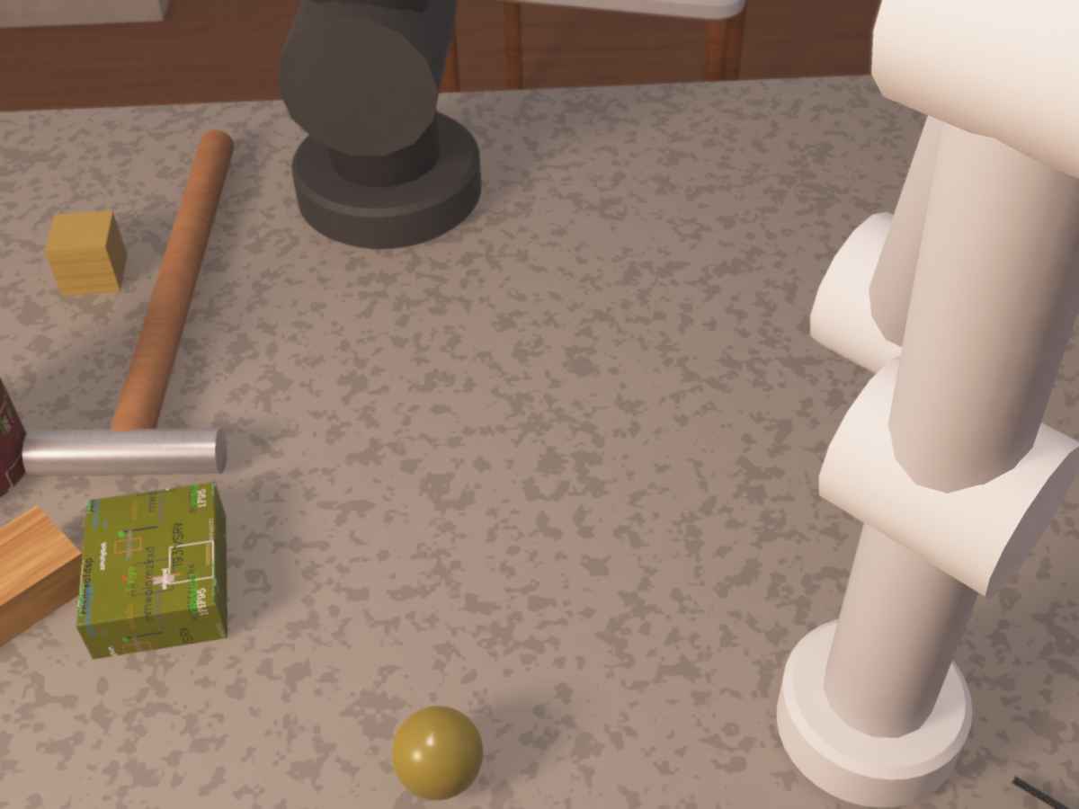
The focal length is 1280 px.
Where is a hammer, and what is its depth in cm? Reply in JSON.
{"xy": [153, 358], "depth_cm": 78.1}
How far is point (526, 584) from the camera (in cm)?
68.9
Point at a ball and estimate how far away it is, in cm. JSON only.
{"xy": [437, 752], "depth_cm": 57.7}
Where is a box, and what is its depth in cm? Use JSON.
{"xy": [153, 571], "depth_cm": 66.1}
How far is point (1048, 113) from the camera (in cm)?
31.4
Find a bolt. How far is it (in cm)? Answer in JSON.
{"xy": [1038, 794], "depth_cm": 59.4}
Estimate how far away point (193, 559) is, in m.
0.665
